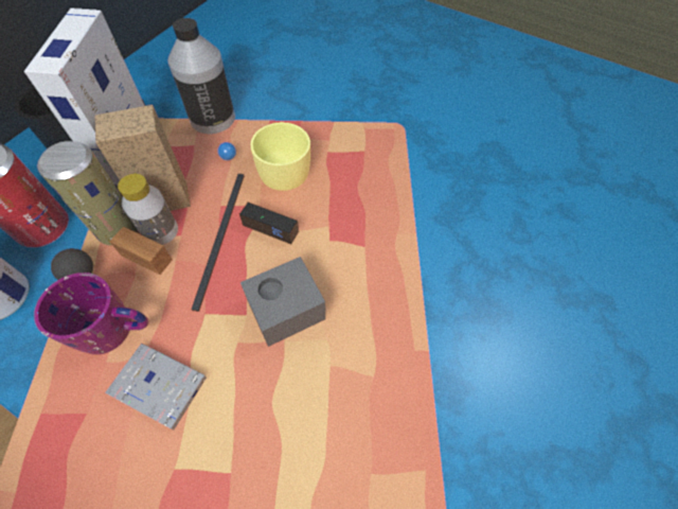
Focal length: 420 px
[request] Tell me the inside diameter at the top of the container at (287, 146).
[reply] 7.3 centimeters
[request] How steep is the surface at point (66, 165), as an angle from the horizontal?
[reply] 1 deg
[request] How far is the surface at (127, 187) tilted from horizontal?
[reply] 1 deg
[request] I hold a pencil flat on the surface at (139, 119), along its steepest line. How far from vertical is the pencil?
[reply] 90 deg
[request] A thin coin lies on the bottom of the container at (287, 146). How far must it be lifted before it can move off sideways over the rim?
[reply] 4.7 centimeters
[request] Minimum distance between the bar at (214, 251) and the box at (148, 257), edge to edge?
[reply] 4.5 centimeters
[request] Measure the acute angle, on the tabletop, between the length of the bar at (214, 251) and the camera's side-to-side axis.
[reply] 82 deg
